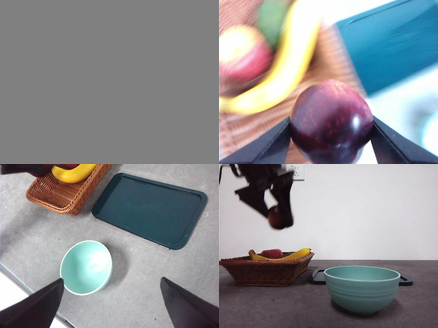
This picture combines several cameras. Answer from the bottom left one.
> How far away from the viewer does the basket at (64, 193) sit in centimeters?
Roughly 50 cm from the viewpoint.
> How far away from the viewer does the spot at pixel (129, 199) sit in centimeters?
Roughly 43 cm from the viewpoint.
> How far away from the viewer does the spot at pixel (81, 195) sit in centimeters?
Roughly 41 cm from the viewpoint.
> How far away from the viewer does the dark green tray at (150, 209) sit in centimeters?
Roughly 40 cm from the viewpoint.
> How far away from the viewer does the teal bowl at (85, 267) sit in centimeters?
Roughly 39 cm from the viewpoint.
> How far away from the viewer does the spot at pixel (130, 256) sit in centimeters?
Roughly 37 cm from the viewpoint.
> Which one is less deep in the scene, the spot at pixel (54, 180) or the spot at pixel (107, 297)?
The closer one is the spot at pixel (107, 297).
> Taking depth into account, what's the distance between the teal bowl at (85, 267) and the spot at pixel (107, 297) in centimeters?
roughly 10 cm
